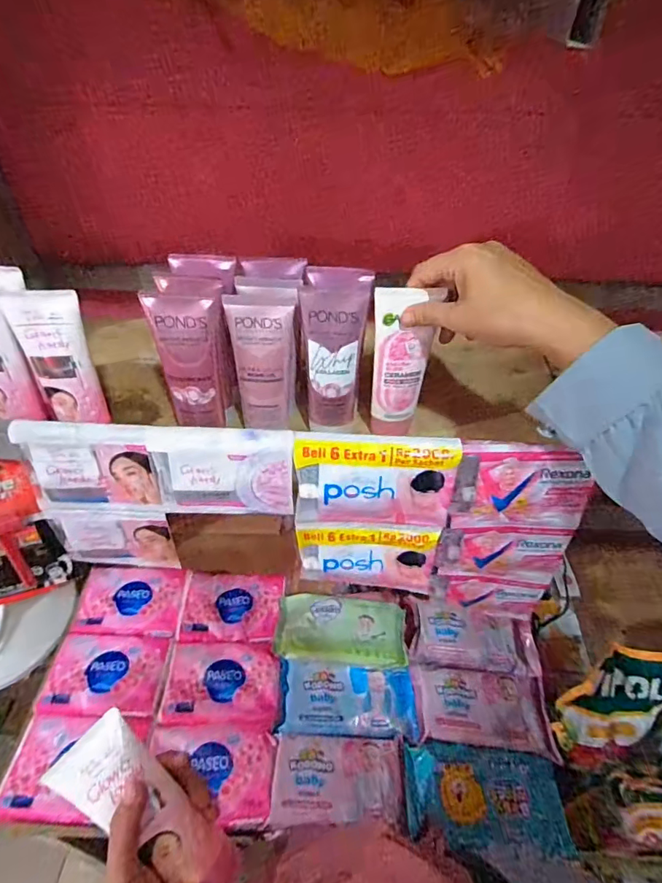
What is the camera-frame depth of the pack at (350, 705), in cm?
63.2
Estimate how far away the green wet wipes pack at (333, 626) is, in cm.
67.4
